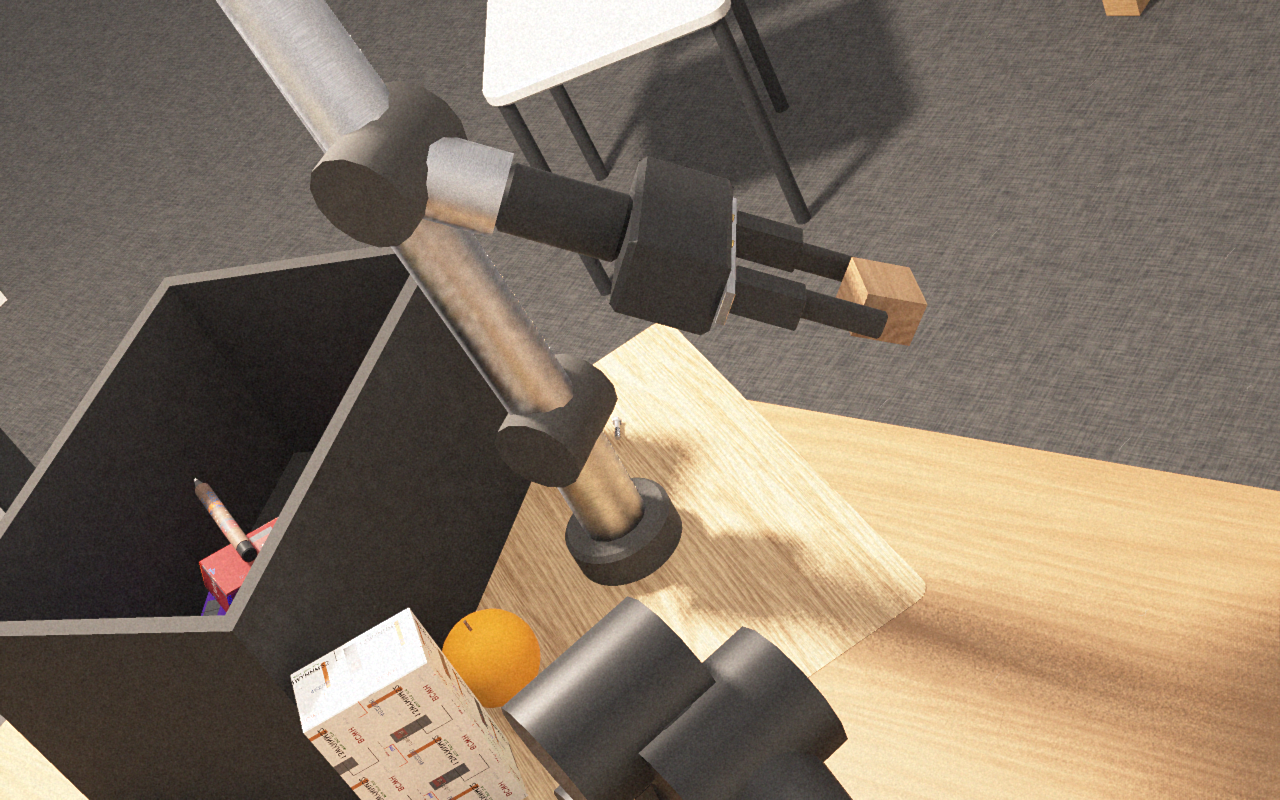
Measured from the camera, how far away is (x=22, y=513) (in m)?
1.39

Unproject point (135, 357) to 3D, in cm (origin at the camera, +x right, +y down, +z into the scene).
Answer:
(-43.2, -3.6, 151.3)

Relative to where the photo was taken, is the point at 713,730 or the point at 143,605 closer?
the point at 713,730

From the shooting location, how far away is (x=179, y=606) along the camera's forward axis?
60.48 inches

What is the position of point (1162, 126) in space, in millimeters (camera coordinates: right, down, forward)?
(863, -452, 2920)

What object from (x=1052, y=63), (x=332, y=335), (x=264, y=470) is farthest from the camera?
(x=1052, y=63)

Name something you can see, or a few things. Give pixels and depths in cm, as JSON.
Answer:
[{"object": "block", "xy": [885, 296], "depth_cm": 106.8}, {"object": "box", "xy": [403, 720], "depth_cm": 119.0}]

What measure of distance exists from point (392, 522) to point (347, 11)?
11.442 ft

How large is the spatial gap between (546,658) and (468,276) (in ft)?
1.05

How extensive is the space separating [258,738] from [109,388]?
36.9cm

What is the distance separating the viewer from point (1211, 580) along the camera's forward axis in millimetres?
1164

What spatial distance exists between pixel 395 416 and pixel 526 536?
0.591ft

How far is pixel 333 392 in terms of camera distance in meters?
1.60

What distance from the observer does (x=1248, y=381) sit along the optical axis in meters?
2.44

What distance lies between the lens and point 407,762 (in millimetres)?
1211

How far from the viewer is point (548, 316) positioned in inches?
127.39

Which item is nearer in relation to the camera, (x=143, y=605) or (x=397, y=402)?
(x=397, y=402)

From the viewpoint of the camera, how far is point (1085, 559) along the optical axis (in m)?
1.22
